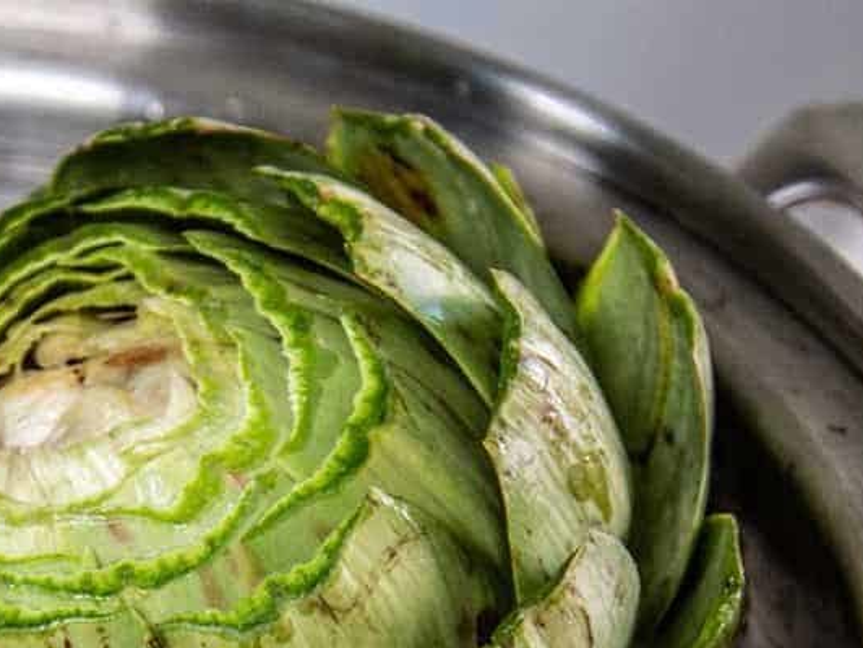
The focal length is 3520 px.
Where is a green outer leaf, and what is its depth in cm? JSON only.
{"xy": [652, 400], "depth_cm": 38.2}
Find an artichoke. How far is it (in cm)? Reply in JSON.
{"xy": [260, 559], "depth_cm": 35.6}
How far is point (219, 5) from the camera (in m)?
0.46
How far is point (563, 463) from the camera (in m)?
0.36
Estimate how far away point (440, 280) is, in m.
0.38
